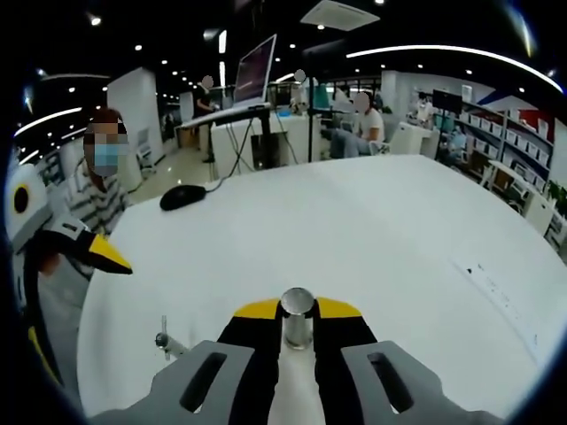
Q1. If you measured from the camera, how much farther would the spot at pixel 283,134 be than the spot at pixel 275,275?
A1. about 5.6 ft

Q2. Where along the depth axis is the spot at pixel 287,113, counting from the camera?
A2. about 6.8 ft

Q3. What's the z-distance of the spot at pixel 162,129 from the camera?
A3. about 12.2 ft

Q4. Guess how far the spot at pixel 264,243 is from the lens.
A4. about 0.9 ft

